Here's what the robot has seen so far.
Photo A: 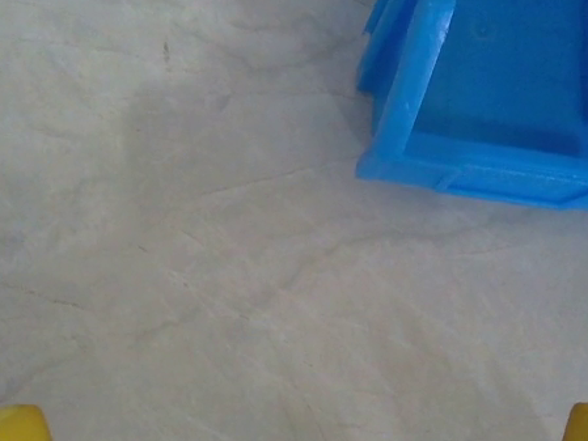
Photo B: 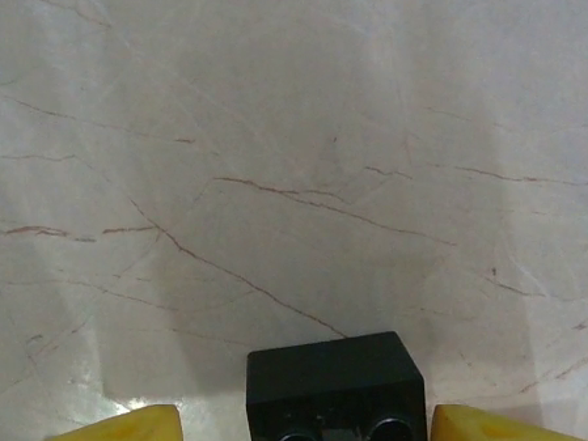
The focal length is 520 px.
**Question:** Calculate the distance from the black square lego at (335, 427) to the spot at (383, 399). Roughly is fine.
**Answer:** roughly 1 cm

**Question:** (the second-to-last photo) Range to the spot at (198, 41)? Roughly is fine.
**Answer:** It's about 28 cm away.

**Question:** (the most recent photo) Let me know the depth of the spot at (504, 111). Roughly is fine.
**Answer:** It's roughly 10 cm from the lens.

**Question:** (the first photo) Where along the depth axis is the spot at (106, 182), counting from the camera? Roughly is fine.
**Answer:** I'd say 26 cm.

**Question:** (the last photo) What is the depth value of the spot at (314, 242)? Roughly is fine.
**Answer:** Somewhere near 10 cm.

